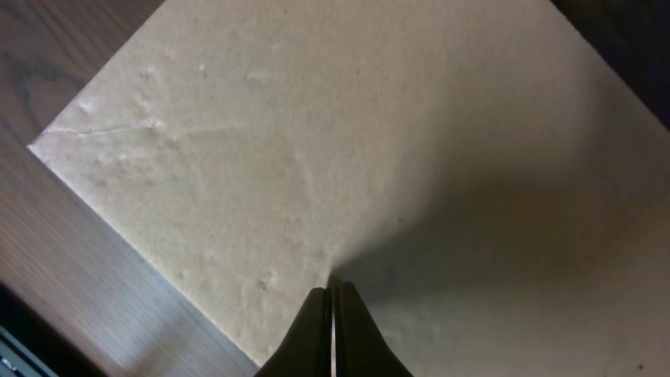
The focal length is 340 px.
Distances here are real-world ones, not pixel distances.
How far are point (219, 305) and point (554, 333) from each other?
4.36 inches

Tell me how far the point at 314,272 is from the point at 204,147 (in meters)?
0.050

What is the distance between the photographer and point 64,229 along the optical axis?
26.5cm

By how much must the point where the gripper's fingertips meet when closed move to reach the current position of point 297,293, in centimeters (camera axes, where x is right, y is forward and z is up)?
(-1.0, 1.0, 0.2)

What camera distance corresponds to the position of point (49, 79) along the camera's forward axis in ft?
0.775

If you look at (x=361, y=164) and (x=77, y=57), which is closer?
(x=361, y=164)

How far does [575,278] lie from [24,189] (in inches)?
13.94

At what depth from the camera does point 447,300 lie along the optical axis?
10.9 centimetres

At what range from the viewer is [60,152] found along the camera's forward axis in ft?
0.328

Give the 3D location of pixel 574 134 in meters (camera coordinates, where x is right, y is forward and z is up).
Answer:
(0.077, 0.106, 0.017)

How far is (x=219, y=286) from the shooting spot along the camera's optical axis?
0.104 meters

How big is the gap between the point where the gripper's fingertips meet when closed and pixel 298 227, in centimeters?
2.6

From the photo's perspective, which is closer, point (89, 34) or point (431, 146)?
point (431, 146)

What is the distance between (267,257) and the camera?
0.104 m

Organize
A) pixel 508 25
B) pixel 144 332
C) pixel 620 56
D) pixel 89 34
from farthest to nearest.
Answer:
1. pixel 144 332
2. pixel 89 34
3. pixel 620 56
4. pixel 508 25

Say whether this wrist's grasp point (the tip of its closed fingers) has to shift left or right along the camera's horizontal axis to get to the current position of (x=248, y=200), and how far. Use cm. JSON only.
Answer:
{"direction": "left", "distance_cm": 2.5}

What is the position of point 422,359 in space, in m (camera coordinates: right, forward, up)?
(0.030, 0.110, -0.056)

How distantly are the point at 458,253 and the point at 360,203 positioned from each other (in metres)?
0.035

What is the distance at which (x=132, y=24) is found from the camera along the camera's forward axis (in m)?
0.218

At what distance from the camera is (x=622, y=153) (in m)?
0.109

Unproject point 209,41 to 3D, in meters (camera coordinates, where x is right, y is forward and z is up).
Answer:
(-0.036, 0.099, 0.042)

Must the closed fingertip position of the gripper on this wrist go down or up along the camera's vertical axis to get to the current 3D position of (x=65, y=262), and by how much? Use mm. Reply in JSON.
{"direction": "down", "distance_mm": 26}

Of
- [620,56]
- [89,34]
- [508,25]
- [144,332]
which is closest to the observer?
[508,25]

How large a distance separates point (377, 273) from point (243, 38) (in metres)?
0.081

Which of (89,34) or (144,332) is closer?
(89,34)

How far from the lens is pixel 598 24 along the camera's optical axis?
0.177 metres

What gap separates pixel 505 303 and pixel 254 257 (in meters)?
0.082
